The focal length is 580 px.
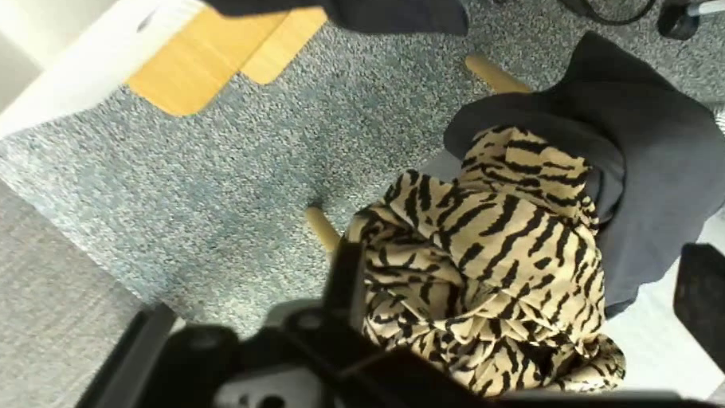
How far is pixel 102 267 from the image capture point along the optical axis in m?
1.11

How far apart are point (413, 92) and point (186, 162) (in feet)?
1.40

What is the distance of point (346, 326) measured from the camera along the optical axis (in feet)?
0.38

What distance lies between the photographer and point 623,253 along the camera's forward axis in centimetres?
32.8

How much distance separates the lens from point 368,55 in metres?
1.04

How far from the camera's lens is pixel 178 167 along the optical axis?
42.14 inches

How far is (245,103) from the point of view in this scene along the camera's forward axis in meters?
1.05

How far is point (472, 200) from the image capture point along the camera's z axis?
27.2 cm

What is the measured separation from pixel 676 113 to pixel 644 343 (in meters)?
1.05

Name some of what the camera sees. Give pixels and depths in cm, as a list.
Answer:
- clothing (514, 235): 26.0 cm
- black garment (665, 156): 30.9 cm

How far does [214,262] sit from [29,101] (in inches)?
34.46

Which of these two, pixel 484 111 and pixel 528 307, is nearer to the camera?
pixel 528 307

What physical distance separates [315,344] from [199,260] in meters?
1.06

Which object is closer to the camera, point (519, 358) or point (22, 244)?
point (519, 358)

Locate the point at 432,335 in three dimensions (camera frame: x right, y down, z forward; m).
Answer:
(0.030, 0.055, 0.246)

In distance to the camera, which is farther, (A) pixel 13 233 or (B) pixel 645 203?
(A) pixel 13 233

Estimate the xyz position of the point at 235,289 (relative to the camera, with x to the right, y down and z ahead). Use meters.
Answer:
(-0.239, 0.163, 1.145)

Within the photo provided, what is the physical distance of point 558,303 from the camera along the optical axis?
0.840 ft
